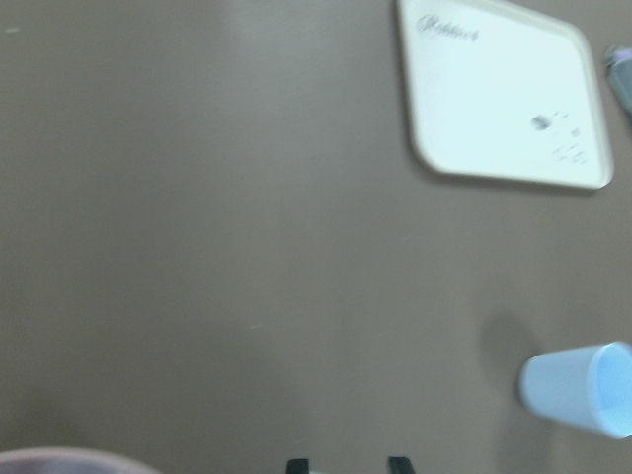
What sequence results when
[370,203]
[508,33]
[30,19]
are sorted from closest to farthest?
1. [30,19]
2. [370,203]
3. [508,33]

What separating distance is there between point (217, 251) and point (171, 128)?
0.094 metres

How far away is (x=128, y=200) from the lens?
0.305m

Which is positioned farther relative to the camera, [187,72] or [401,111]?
[401,111]

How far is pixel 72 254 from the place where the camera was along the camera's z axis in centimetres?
28.2

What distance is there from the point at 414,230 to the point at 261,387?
19.5 centimetres

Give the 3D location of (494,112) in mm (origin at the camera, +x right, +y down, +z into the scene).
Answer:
(188, -135, 487)

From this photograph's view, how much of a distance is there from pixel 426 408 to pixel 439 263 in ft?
0.418

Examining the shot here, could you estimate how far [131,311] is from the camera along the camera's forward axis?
11.46 inches

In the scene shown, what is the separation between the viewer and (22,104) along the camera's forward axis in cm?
28.7

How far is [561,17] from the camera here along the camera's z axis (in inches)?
23.43

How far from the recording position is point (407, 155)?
1.433 ft

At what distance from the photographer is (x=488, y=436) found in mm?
408

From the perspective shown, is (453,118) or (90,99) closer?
(90,99)

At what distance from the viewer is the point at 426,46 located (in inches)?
17.89

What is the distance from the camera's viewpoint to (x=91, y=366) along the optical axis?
0.900 feet

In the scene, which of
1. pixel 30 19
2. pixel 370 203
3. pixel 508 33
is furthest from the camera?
pixel 508 33

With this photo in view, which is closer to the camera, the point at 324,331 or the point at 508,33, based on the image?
the point at 324,331

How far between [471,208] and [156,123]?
0.305 m

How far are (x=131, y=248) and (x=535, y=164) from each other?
0.417 m

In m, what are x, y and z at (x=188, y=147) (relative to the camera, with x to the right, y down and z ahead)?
(-0.093, -0.067, 0.333)

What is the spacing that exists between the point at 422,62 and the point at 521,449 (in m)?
0.377

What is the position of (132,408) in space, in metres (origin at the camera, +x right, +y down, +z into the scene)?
(-0.112, 0.103, 0.280)
